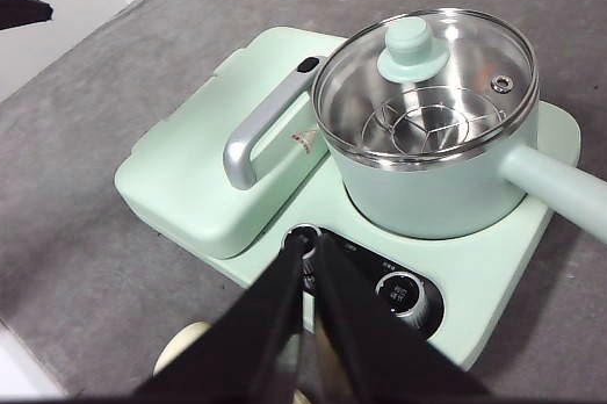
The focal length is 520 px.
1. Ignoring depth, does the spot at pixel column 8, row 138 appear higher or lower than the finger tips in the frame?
Higher
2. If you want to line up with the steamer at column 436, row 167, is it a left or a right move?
Right
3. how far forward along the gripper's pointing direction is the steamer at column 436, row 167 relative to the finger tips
Approximately 191 mm
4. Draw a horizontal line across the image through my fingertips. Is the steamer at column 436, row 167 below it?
No
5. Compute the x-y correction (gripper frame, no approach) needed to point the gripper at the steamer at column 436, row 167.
81 mm right, 68 mm down
